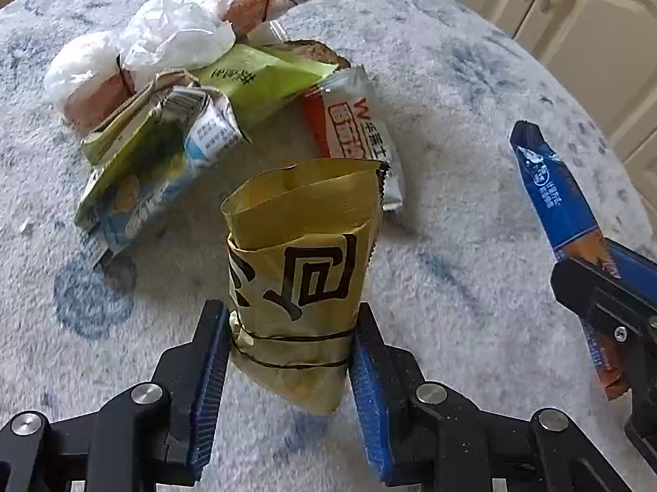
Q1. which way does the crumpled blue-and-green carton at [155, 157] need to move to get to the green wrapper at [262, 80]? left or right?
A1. right

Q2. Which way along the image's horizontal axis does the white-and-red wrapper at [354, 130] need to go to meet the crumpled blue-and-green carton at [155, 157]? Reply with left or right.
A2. left

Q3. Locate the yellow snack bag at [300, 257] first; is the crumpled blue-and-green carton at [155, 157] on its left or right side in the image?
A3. left

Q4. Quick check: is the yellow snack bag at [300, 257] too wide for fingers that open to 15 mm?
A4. yes

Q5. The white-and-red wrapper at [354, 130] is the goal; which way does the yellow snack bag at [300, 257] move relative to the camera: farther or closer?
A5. farther

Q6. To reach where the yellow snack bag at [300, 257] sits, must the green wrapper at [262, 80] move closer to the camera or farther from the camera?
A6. closer

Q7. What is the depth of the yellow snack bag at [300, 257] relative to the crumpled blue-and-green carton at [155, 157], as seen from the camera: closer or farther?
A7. closer

